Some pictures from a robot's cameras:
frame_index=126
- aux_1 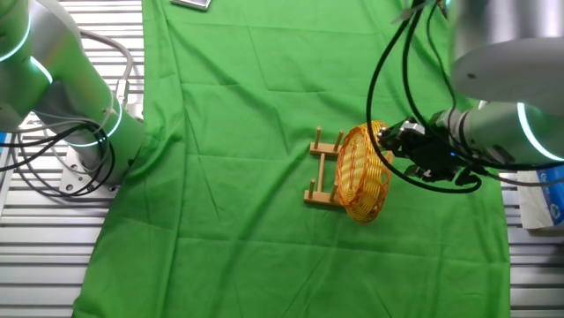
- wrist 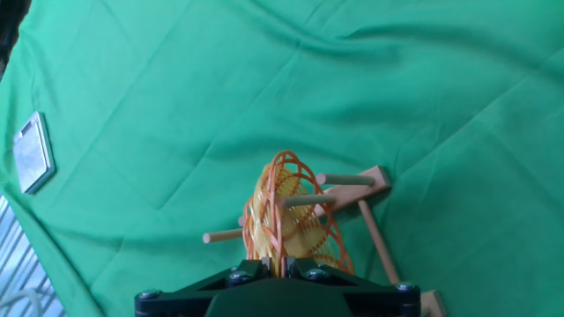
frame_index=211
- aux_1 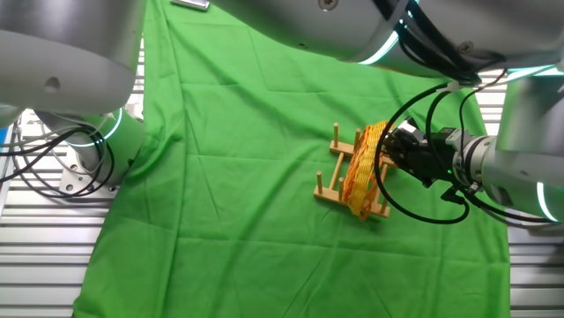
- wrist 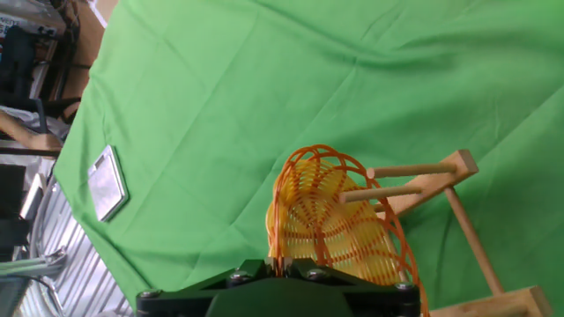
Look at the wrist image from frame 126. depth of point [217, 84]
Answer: 49.7 centimeters
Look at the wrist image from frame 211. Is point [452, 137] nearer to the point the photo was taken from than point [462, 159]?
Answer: no
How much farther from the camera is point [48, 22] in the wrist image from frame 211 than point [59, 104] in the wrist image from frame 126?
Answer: 198.7 centimeters
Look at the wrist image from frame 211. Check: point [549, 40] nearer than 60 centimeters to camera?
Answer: yes
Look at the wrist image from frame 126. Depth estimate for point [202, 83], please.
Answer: 51.3 centimeters
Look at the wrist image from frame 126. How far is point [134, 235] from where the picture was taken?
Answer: 57.3 centimeters
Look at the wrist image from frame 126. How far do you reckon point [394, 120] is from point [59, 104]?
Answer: 60.0 centimeters
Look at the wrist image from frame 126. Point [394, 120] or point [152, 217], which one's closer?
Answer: point [394, 120]
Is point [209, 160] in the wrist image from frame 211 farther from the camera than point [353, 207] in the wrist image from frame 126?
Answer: yes
